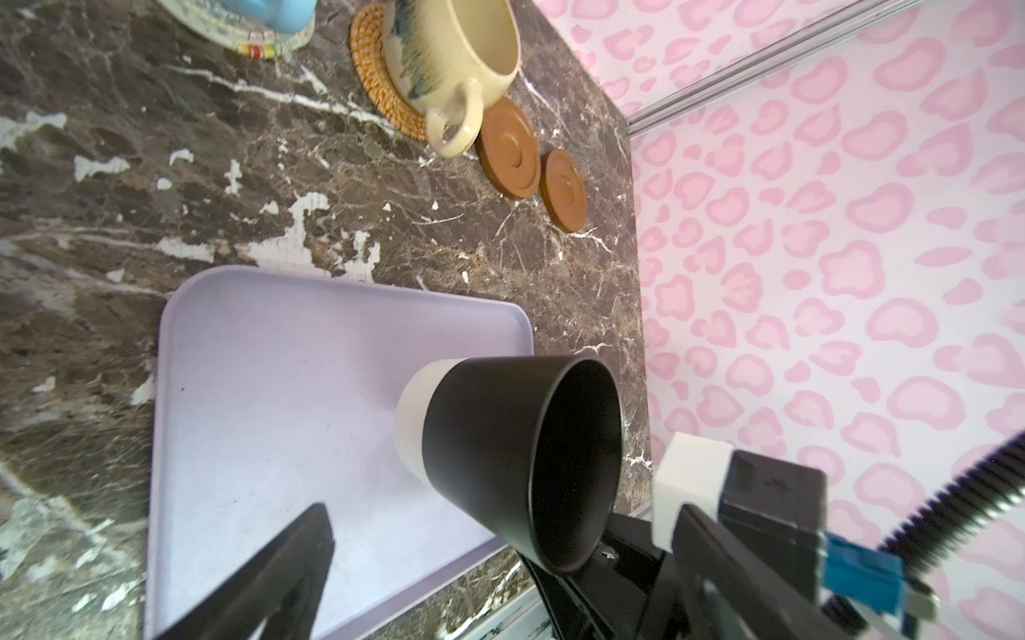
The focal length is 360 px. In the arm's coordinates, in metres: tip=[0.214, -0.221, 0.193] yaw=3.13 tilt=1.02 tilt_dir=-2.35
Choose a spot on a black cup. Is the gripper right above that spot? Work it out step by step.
Black cup: at (507, 428)
Spot straight below the gripper: (260, 455)
Offset right in the image: about 0.038 m
Offset up in the image: about 0.019 m
Image right, in the arm's axes = (cos(yaw), sin(yaw)) = (cos(3.13), sin(3.13)) = (-1.000, 0.012)
Image up, in the arm's axes = (-sin(yaw), cos(yaw)) = (-0.012, -1.000)
Move = offset right * image right + offset up * image up = 0.038 * (-1.000, 0.012) + 0.019 * (-0.012, -1.000) = (-0.038, -0.019) m
Goal = tip + move = (0.214, -0.221) + (-0.038, -0.019) = (0.176, -0.240) m
Length of the move = sqrt((-0.038)^2 + (-0.019)^2) = 0.042 m
Lined up (within 0.02 m)? 0.042 >= 0.02, so no
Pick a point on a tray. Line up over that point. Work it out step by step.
Tray: at (290, 358)
Spot straight below the gripper: (260, 455)
Offset right in the image: about 0.010 m
Offset up in the image: about 0.053 m
Image right, in the arm's axes = (cos(yaw), sin(yaw)) = (cos(3.13), sin(3.13)) = (-1.000, 0.012)
Image up, in the arm's axes = (-sin(yaw), cos(yaw)) = (-0.012, -1.000)
Move = offset right * image right + offset up * image up = 0.010 * (-1.000, 0.012) + 0.053 * (-0.012, -1.000) = (-0.011, -0.053) m
Goal = tip + move = (0.214, -0.221) + (-0.011, -0.053) = (0.203, -0.274) m
Length of the move = sqrt((-0.011)^2 + (-0.053)^2) = 0.054 m
Lined up before the move (within 0.02 m)? 0.054 >= 0.02, so no
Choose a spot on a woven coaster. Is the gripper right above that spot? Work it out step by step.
Woven coaster: at (368, 23)
Spot straight below the gripper: (260, 455)
Offset right in the image: about 0.041 m
Offset up in the image: about 0.316 m
Image right, in the arm's axes = (cos(yaw), sin(yaw)) = (cos(3.13), sin(3.13)) = (-1.000, 0.012)
Image up, in the arm's axes = (-sin(yaw), cos(yaw)) = (-0.012, -1.000)
Move = offset right * image right + offset up * image up = 0.041 * (-1.000, 0.012) + 0.316 * (-0.012, -1.000) = (-0.045, -0.316) m
Goal = tip + move = (0.214, -0.221) + (-0.045, -0.316) = (0.169, -0.537) m
Length of the move = sqrt((-0.045)^2 + (-0.316)^2) = 0.319 m
Lined up (within 0.02 m)? 0.319 >= 0.02, so no
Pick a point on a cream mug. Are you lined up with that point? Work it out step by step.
Cream mug: at (450, 41)
Spot straight below the gripper: (260, 455)
Offset right in the image: about 0.060 m
Offset up in the image: about 0.256 m
Image right, in the arm's axes = (cos(yaw), sin(yaw)) = (cos(3.13), sin(3.13)) = (-1.000, 0.012)
Image up, in the arm's axes = (-sin(yaw), cos(yaw)) = (-0.012, -1.000)
Move = offset right * image right + offset up * image up = 0.060 * (-1.000, 0.012) + 0.256 * (-0.012, -1.000) = (-0.063, -0.255) m
Goal = tip + move = (0.214, -0.221) + (-0.063, -0.255) = (0.151, -0.476) m
Length of the move = sqrt((-0.063)^2 + (-0.255)^2) = 0.263 m
Lined up (within 0.02 m)? 0.263 >= 0.02, so no
